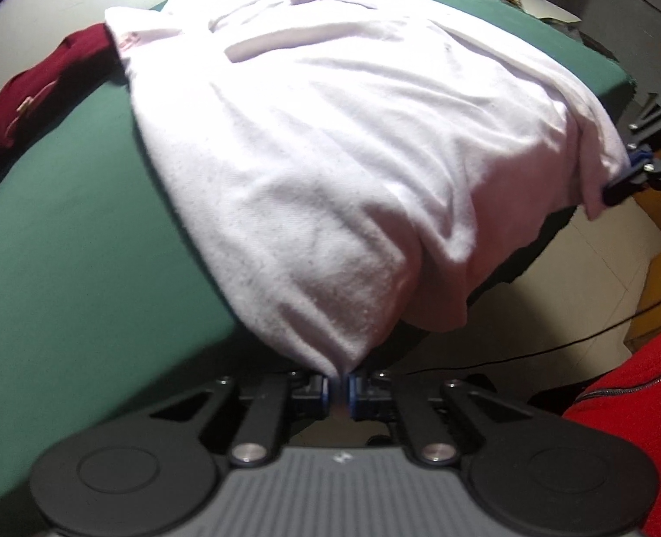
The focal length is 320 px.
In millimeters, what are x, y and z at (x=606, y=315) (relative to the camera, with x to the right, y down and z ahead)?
(939, 156, 798)

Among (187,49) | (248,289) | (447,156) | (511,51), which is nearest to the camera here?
(248,289)

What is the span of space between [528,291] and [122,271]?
103.6cm

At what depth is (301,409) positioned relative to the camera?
9.0 cm

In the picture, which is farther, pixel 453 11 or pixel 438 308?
pixel 453 11

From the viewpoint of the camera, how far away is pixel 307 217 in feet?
0.413

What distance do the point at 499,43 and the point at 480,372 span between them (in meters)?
0.812

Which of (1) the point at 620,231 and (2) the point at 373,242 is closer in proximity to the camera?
(2) the point at 373,242

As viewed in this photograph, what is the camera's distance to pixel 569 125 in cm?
15.6

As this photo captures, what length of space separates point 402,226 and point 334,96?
9.9 cm

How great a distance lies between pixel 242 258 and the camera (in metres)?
0.122

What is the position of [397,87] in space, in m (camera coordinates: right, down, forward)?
(0.038, -0.108, 0.168)

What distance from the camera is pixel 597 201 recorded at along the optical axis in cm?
18.3

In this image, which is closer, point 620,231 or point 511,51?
point 511,51

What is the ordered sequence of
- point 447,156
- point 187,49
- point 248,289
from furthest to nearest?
point 187,49 > point 447,156 > point 248,289

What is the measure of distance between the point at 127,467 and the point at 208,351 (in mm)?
75

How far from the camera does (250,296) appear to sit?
0.384ft

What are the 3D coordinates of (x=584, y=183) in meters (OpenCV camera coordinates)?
(0.187, -0.065, 0.179)

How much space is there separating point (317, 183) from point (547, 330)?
98.2 cm

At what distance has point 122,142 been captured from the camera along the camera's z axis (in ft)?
0.622

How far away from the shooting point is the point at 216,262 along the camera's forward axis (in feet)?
0.409

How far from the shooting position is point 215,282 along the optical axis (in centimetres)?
13.1

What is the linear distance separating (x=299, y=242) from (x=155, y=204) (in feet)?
0.307
